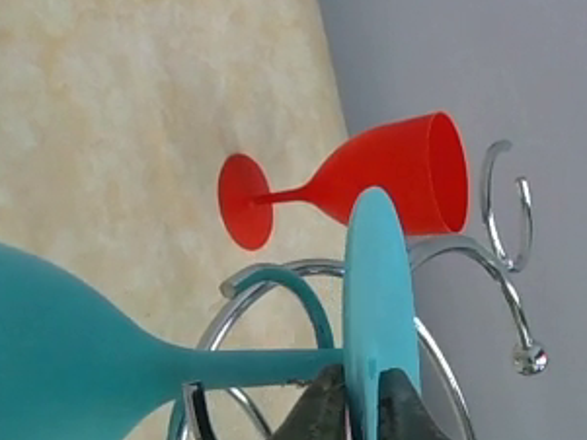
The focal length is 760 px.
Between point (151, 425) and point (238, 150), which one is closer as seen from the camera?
point (151, 425)

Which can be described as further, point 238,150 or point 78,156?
point 238,150

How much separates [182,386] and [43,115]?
310mm

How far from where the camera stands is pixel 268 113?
2.128 ft

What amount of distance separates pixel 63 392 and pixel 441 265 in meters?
0.728

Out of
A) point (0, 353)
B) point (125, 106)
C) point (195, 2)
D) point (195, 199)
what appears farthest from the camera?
point (195, 2)

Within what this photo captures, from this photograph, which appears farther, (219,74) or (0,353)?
(219,74)

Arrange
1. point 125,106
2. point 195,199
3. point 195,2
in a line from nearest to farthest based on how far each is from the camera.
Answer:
point 125,106, point 195,199, point 195,2

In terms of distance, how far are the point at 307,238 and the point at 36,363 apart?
0.536m

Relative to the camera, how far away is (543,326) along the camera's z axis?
808 millimetres

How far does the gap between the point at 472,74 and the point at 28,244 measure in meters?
0.518

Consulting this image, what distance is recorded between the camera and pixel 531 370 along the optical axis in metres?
0.274

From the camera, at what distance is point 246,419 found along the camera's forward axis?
1.815ft

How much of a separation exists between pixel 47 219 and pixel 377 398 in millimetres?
330

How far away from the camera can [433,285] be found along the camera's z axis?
0.854 meters

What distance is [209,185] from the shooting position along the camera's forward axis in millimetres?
558

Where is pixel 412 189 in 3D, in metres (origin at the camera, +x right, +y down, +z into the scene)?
(0.077, -0.019, 0.493)

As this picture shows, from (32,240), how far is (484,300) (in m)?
0.553

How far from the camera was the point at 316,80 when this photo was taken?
73.9cm

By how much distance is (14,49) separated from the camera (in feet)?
1.382

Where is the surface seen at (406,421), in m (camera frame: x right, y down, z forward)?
(0.017, 0.030, 0.109)

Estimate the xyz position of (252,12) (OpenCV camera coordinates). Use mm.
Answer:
(-32, -170, 650)

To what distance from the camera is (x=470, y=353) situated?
0.854 m
